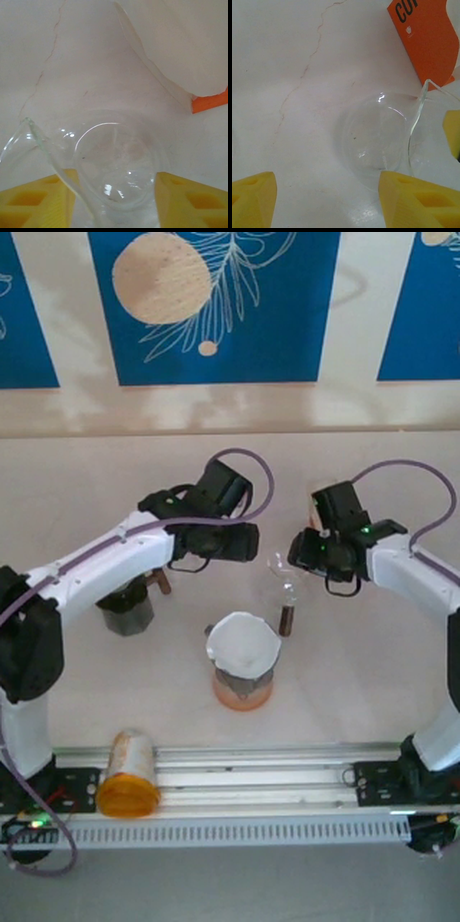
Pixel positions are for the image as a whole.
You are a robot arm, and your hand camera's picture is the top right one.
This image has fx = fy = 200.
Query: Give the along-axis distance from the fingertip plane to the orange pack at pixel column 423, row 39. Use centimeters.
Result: About 16.4 cm, forward only.
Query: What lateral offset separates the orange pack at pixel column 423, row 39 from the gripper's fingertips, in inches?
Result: 4.3 in to the right or so.
